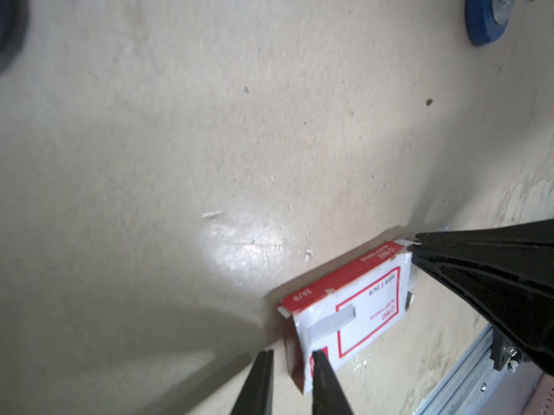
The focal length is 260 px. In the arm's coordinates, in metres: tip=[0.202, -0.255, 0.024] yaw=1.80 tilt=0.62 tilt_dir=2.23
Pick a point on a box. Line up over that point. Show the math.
Box: at (337, 314)
Going straight down, the gripper lands at: (272, 346)
Offset right in the picture ≈ 0.025 m
Offset up in the picture ≈ 0.011 m
Picture right, in the arm's axes = (cos(yaw), sin(yaw)) = (cos(1.80), sin(1.80)) = (-0.227, 0.974)
Picture up, in the arm's axes = (-sin(yaw), cos(yaw)) = (-0.974, -0.227)
Move = offset right * picture right + offset up * picture up = 0.025 * (-0.227, 0.974) + 0.011 * (-0.974, -0.227) = (-0.016, 0.022) m
New position = tip + move = (0.202, -0.255) + (-0.016, 0.022) = (0.186, -0.233) m
Length of the move = sqrt((-0.016)^2 + 0.022^2) = 0.027 m
Lined up before the move (within 0.02 m)? 0.027 >= 0.02, so no
